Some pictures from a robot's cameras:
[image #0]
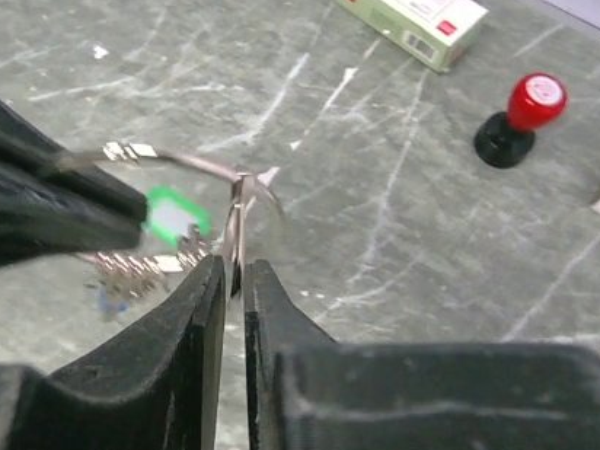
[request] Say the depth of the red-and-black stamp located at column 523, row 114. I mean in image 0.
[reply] 39.9 centimetres
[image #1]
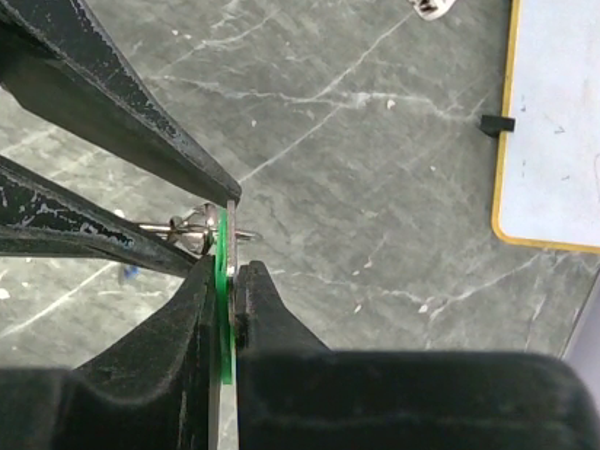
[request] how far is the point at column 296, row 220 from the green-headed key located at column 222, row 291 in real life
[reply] 36.5 centimetres
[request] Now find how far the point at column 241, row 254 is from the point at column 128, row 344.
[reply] 37.1 centimetres
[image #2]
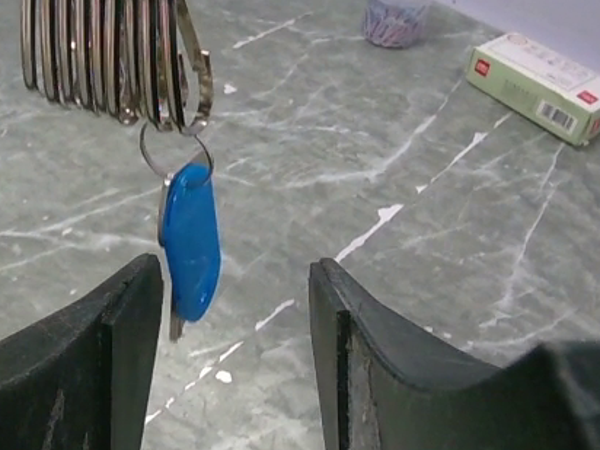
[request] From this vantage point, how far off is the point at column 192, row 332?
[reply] 32.4 centimetres
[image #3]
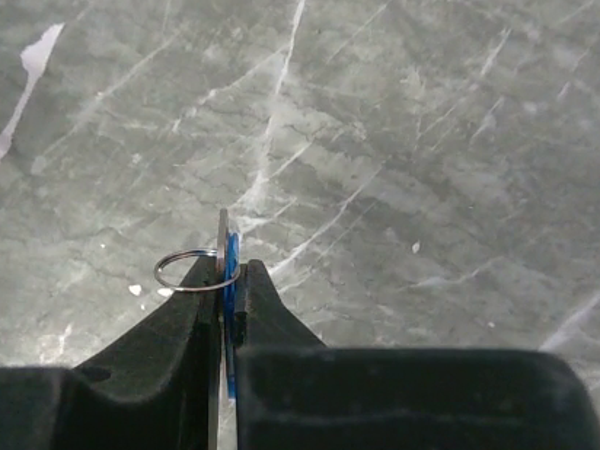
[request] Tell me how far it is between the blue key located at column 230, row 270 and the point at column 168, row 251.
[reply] 7.3 centimetres
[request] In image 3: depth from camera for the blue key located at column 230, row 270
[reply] 13.2 centimetres
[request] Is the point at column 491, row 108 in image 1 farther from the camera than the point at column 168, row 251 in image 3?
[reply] Yes
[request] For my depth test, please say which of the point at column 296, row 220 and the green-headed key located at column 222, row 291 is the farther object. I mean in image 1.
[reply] The point at column 296, row 220
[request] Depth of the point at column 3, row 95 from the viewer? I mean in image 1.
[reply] 36.7 centimetres
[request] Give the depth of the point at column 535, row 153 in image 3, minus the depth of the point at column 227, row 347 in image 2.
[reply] -13.3 centimetres
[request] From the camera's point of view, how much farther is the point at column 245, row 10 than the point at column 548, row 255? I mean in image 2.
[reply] 17.9 centimetres
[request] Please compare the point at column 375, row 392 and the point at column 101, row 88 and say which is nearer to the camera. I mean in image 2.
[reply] The point at column 375, row 392
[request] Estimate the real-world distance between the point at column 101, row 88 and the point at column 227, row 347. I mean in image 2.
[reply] 23.2 centimetres
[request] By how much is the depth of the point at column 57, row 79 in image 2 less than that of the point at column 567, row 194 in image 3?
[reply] 7.7 centimetres
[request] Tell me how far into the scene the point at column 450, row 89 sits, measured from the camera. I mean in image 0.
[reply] 47.7 centimetres
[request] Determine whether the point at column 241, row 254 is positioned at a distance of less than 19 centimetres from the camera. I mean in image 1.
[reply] No
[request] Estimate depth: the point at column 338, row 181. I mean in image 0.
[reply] 43.3 centimetres
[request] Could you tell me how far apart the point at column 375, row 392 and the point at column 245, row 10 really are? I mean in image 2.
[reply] 55.0 centimetres
